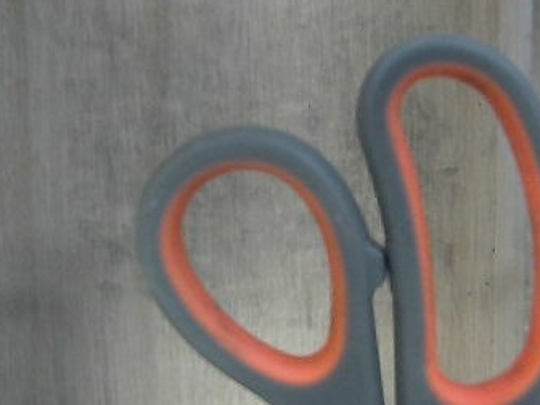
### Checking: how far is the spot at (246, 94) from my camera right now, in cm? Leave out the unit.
25.1

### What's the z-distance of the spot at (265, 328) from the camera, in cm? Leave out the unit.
26.0

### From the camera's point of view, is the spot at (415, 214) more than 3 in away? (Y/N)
Y

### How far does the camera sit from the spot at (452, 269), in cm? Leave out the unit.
25.5

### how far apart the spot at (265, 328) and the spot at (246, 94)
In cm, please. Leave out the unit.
8.0

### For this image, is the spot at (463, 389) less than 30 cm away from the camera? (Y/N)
Y

